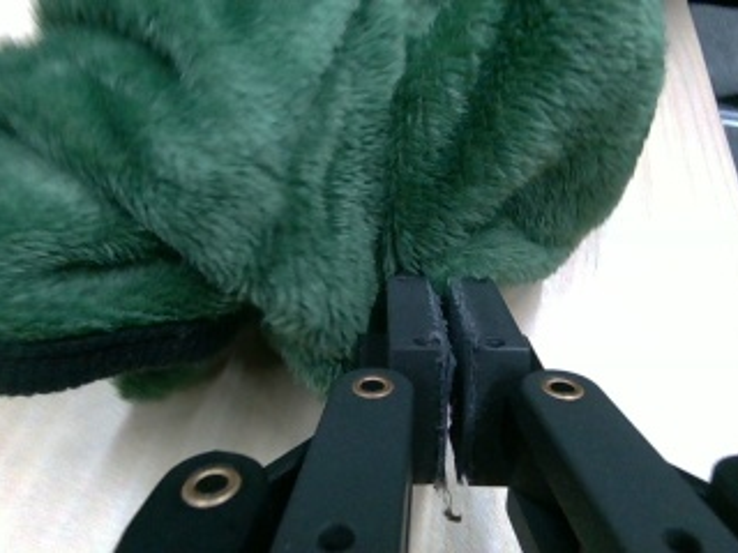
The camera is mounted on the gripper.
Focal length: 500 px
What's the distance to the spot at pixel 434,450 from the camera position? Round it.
3 in.
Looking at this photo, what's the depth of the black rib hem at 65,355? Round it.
4 in.
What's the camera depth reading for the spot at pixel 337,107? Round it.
4 in.
